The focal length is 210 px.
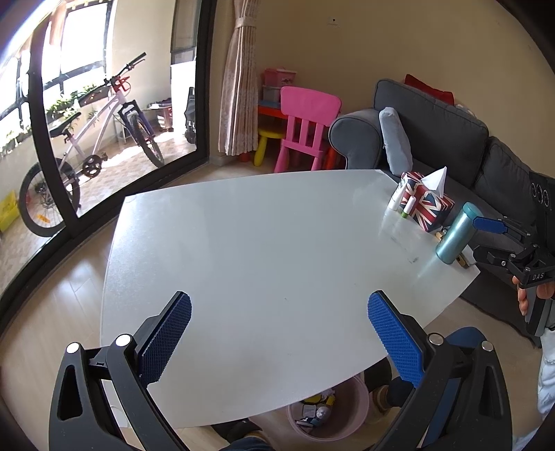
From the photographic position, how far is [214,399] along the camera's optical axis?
204mm

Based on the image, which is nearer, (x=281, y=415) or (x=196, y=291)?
(x=196, y=291)

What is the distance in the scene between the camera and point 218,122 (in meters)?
1.31

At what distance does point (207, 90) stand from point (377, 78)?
3.960 feet

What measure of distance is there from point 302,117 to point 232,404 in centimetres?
131.1

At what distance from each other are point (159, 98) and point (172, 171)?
103.9 cm

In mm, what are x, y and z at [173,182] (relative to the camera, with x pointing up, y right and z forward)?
(368, -746, 1324)

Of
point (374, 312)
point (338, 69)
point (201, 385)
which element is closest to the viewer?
point (374, 312)

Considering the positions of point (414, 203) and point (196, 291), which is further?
point (414, 203)

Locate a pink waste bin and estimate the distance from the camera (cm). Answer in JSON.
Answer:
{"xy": [330, 415], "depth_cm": 49.1}

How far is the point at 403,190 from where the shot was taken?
0.50 m

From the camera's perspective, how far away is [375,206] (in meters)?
0.56

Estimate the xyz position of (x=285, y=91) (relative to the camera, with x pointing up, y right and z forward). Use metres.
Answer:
(0.849, 0.030, 1.056)

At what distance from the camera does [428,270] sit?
1.323ft

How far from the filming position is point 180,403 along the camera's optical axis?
18.8 cm

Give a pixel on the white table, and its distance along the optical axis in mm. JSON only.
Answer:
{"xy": [264, 250], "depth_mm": 398}

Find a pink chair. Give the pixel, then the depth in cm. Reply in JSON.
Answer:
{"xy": [305, 128], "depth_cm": 116.5}

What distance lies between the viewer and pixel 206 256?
0.37 meters

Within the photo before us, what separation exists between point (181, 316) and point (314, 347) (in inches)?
9.38

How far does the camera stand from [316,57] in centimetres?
119.2

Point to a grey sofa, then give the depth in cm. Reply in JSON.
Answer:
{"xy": [434, 132], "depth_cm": 89.1}
